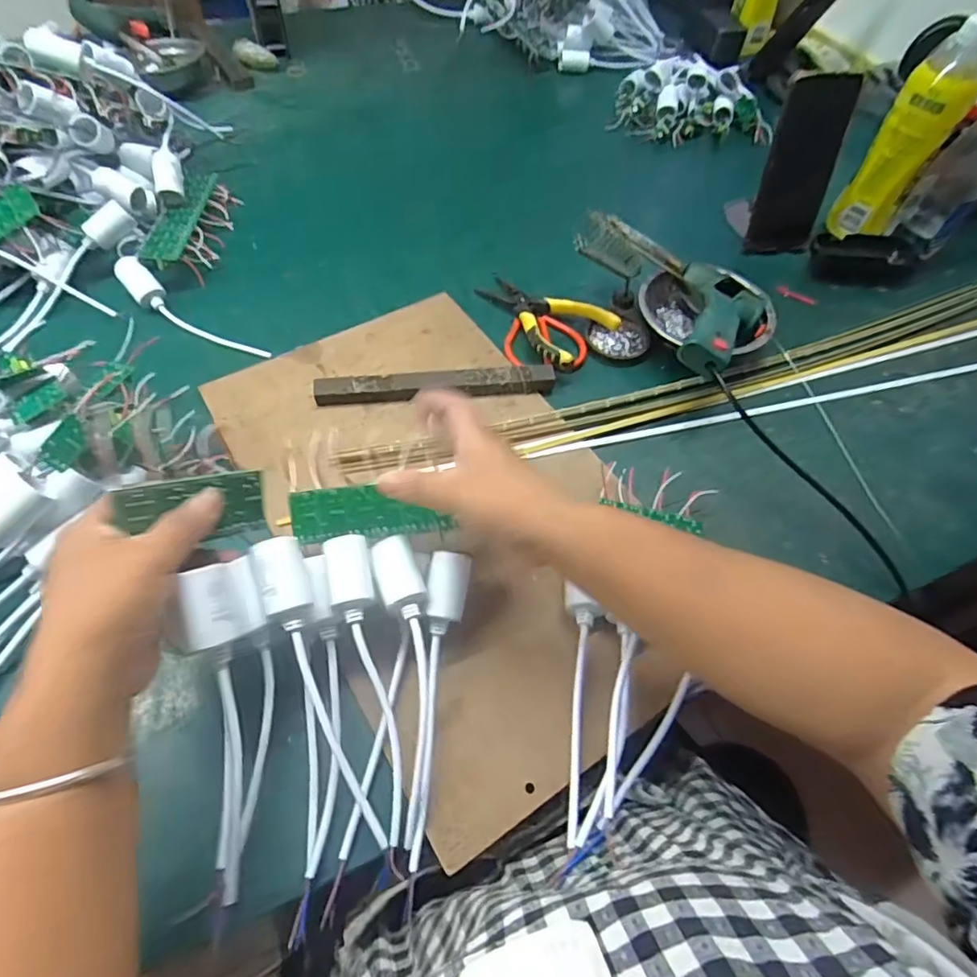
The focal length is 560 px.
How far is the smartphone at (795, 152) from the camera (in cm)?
58.1
